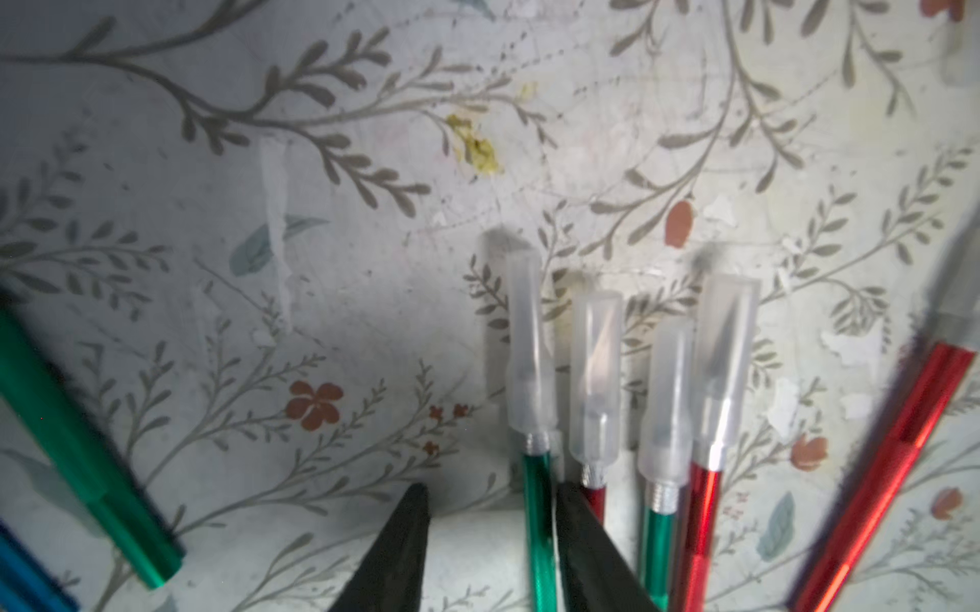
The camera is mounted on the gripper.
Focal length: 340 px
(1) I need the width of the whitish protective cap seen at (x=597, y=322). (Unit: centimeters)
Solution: 1.3cm
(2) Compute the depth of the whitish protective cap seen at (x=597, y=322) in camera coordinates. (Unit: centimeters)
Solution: 8.6cm
